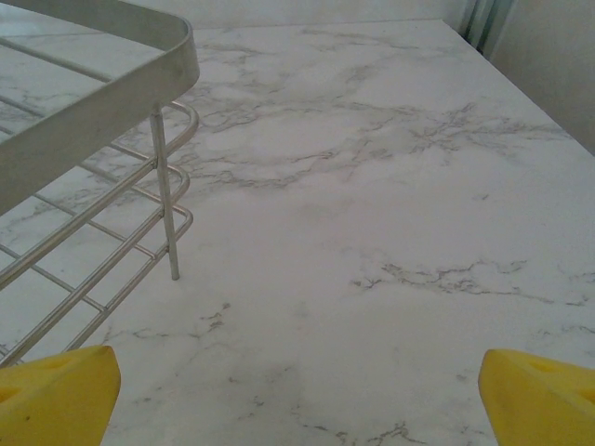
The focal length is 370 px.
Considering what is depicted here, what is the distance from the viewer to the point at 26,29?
36.9cm

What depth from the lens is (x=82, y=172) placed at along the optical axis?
0.236 meters

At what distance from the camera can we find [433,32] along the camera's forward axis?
40.3cm

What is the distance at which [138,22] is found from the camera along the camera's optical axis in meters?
0.132

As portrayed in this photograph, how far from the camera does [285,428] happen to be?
0.461 ft

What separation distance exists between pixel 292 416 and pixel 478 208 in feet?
0.534

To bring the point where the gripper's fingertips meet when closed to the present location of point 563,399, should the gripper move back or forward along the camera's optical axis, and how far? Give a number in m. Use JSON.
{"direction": "back", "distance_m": 0.027}

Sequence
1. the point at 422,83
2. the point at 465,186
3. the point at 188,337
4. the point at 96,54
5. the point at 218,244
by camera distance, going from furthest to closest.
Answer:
the point at 96,54 → the point at 422,83 → the point at 465,186 → the point at 218,244 → the point at 188,337

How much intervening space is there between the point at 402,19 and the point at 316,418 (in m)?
0.439

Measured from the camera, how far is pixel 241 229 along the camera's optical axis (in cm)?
20.6

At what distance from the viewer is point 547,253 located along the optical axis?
0.202m

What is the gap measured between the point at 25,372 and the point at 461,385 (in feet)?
0.501

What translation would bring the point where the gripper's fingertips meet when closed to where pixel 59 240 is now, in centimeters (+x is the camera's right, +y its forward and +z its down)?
(-6.6, 0.6, -3.2)

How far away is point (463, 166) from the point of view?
249 mm

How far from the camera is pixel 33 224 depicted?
8.09 inches

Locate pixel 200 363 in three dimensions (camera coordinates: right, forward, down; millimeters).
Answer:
(-41, 156, 59)

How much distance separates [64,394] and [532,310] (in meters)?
0.193

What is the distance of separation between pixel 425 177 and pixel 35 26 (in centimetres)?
41.0

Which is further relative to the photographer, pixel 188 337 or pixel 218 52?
pixel 218 52

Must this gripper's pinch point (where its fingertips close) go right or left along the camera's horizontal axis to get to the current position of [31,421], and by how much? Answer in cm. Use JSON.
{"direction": "left", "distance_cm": 4.9}

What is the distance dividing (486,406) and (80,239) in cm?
20.1

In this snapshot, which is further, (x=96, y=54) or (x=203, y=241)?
(x=96, y=54)

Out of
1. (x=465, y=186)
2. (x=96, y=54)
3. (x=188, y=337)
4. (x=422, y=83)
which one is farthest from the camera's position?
(x=96, y=54)

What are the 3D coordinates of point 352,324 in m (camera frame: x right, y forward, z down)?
(0.026, 0.170, 0.046)

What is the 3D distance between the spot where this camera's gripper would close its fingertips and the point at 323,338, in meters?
0.074

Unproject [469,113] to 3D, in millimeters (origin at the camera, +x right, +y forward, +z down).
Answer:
(140, 295, -91)

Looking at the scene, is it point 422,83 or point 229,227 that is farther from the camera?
point 422,83
